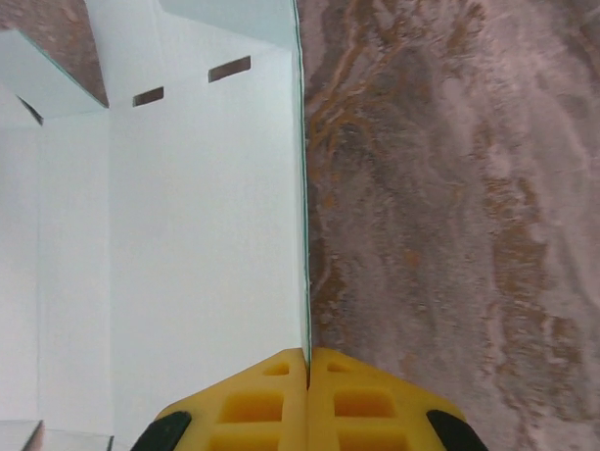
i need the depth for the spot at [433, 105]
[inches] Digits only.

7.4

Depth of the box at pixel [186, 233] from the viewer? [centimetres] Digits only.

17.6

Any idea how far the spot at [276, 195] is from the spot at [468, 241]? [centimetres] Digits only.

9.6

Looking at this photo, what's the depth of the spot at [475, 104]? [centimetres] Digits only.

18.8

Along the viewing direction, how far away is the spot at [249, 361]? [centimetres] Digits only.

16.7

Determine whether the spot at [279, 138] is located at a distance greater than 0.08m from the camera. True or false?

true

